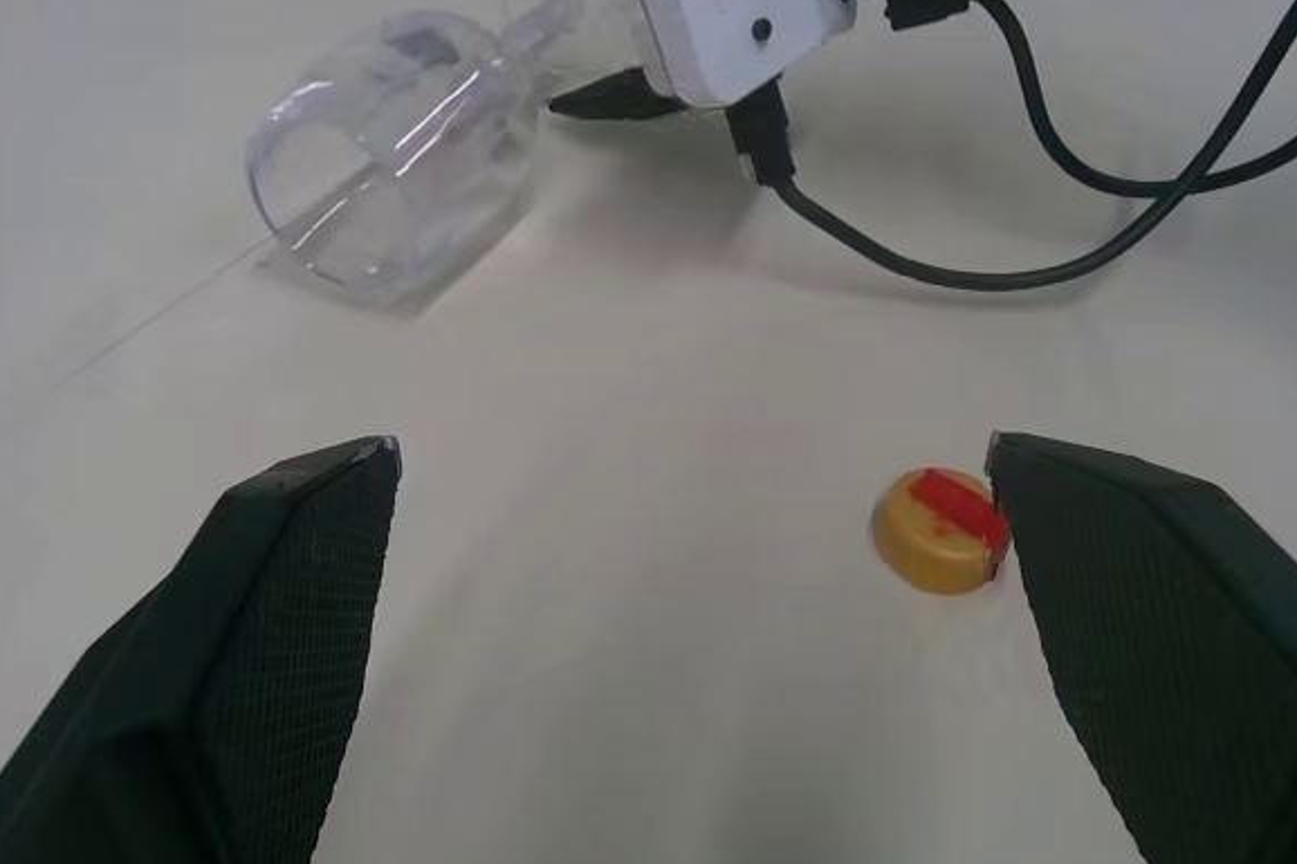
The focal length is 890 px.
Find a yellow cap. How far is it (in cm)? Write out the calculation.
Location: (941, 535)
Edges: (940, 470), (940, 593)
Span in pixels = 593 - 470 = 123 px
Real span ≈ 3.0 cm
Distance from the camera = focal length · real span / span in pixels = 890 · 3.0 / 123 = 21.7 cm
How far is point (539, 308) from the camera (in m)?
0.289
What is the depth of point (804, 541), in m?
0.224
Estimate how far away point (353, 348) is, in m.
0.276
